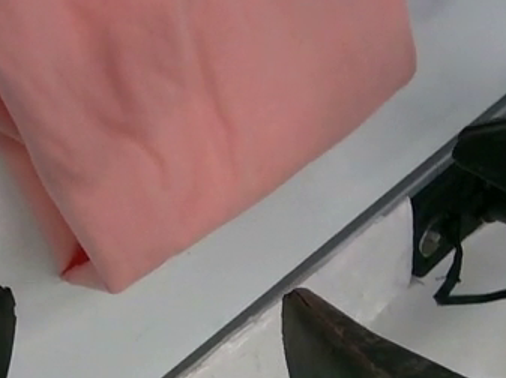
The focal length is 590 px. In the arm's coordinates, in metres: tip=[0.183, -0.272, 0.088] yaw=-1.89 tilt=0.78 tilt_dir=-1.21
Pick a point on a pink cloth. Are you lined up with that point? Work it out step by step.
Pink cloth: pixel (165, 33)
Going straight down, the gripper lands at: (14, 199)
Gap right in the image ≈ 0.048 m
Gap up in the image ≈ 0.055 m
Image right, in the arm's axes = (cos(yaw), sin(yaw)) = (cos(-1.89), sin(-1.89)) = (-0.314, -0.949)
Image up, in the arm's axes = (-sin(yaw), cos(yaw)) = (0.949, -0.314)
Move = gap right · image right + gap up · image up = 0.048 · (-0.314, -0.949) + 0.055 · (0.949, -0.314) = (0.037, -0.063) m
New position = tip + move = (0.183, -0.272) + (0.037, -0.063) = (0.220, -0.335) m
Distance to move = √(0.037² + (-0.063)²) = 0.073 m
Lined up (within 0.02 m)? 0.073 ≥ 0.02, so no
